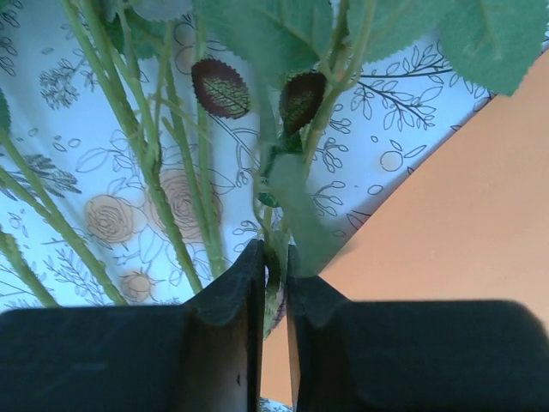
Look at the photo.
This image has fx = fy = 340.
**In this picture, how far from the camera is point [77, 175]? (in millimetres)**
165

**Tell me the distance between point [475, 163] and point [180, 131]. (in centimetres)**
12.5

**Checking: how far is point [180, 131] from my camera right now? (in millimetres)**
148

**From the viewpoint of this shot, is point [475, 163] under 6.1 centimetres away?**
Nope

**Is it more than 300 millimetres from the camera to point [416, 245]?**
Nope

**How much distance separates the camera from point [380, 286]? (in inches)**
6.3

